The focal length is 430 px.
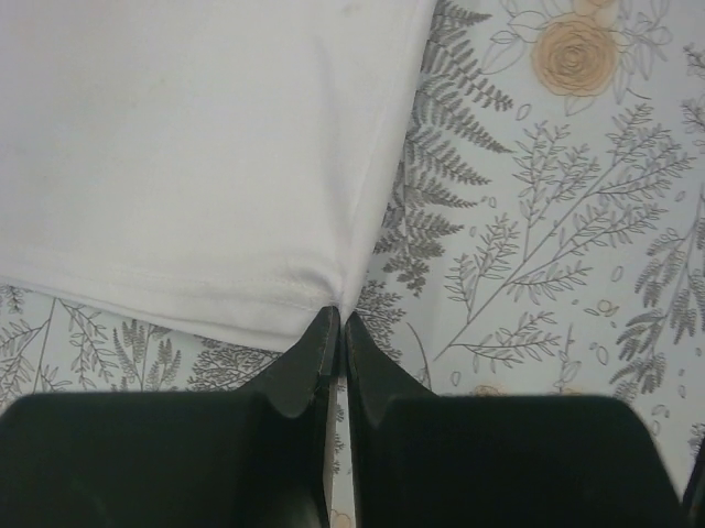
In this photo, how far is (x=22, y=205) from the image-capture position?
0.221 meters

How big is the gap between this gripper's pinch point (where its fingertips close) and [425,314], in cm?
7.3

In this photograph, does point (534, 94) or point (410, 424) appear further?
point (534, 94)

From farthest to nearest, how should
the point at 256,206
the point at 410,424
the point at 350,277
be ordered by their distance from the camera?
the point at 256,206 > the point at 350,277 > the point at 410,424

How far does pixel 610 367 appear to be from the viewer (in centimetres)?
20.4

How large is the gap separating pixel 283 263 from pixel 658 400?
7.45 inches

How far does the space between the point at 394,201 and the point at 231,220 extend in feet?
0.262

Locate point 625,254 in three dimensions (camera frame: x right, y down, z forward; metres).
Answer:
(0.134, -0.006, 0.204)

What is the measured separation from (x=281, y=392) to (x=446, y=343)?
0.476 ft

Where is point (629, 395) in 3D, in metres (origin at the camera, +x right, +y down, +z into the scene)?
(0.136, 0.061, 0.204)

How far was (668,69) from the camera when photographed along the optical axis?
0.667 ft

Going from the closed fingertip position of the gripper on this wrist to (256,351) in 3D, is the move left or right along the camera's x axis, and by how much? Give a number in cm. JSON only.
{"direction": "left", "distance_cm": 4.2}

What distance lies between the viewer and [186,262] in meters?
0.213

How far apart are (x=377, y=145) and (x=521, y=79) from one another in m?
0.078

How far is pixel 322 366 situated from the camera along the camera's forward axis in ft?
0.307

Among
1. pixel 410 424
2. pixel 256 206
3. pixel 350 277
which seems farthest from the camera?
pixel 256 206

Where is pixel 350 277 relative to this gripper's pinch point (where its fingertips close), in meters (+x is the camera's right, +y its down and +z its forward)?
(0.004, -0.014, 0.039)

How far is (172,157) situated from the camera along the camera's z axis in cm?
21.6

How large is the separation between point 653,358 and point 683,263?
0.047m

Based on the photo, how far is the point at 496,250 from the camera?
8.17 inches

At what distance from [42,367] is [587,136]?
29.6 cm

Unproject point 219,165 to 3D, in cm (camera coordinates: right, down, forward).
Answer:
(-6.1, -5.1, 21.3)

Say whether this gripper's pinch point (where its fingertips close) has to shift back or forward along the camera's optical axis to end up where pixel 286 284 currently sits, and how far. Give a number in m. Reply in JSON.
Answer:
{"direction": "forward", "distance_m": 0.053}

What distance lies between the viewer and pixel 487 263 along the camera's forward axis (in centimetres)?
20.8

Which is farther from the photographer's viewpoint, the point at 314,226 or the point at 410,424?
the point at 314,226

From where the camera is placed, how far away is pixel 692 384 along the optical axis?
7.95 inches

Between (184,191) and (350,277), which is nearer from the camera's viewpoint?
(350,277)
